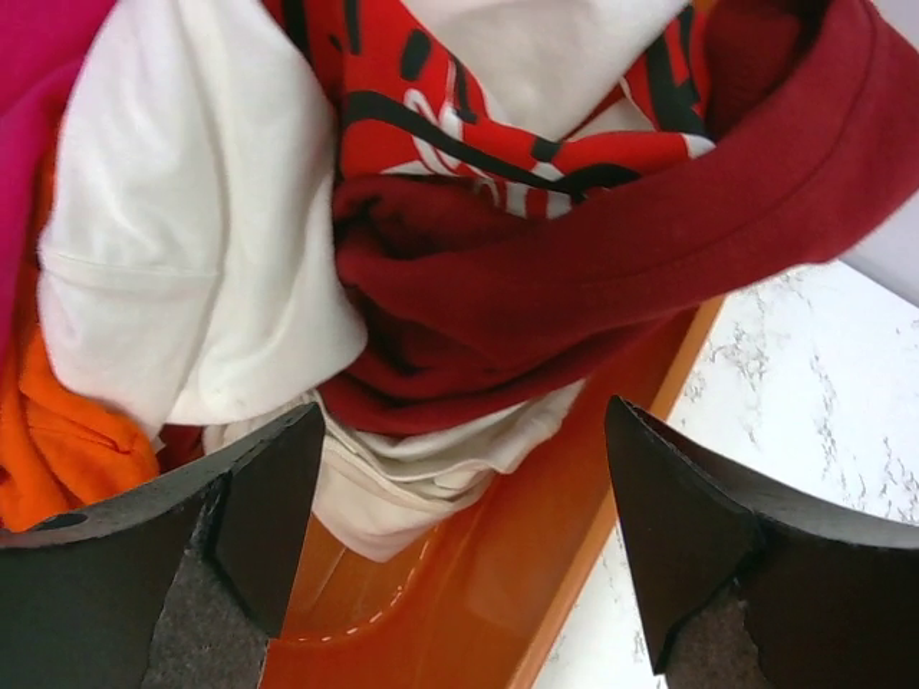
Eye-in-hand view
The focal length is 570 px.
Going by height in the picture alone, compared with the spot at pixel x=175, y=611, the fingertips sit higher.
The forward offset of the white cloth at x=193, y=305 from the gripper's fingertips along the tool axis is 4 cm.
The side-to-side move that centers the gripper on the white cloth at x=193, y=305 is 8 cm to the left.
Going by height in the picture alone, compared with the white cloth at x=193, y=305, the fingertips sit lower.
